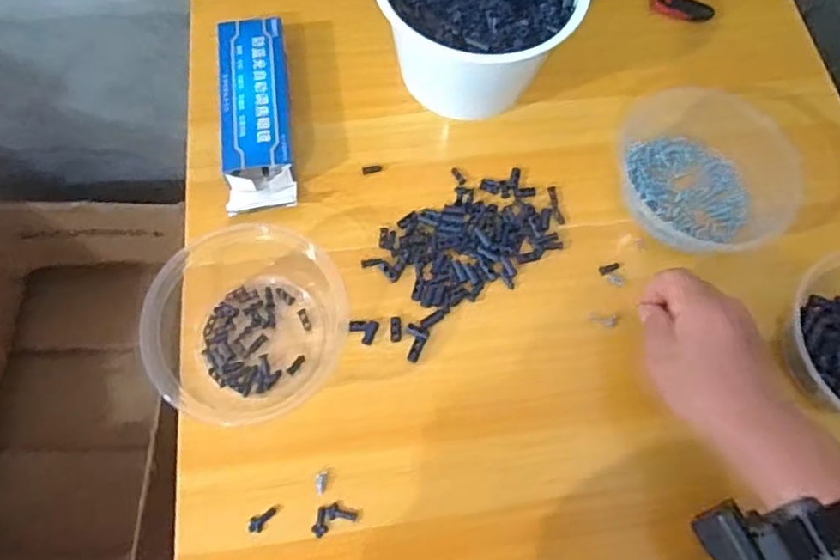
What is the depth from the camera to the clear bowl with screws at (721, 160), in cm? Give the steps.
Opposite edges: (620, 169), (802, 171)
True span across the view ≈ 14.9 cm
Span in the image = √((802 − 620)² + (171 − 169)²) = 182 px
Focal length ≈ 650 px
Distance from the camera = focal length × true span / span in the image = 650 × 14.9 / 182 = 53.2 cm
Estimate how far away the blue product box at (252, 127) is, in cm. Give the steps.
Opposite edges: (247, 19), (261, 210)
True span across the view ≈ 16.3 cm
Span in the image = √((261 − 247)² + (210 − 19)²) = 192 px
Distance from the camera = focal length × true span / span in the image = 650 × 16.3 / 192 = 55.2 cm
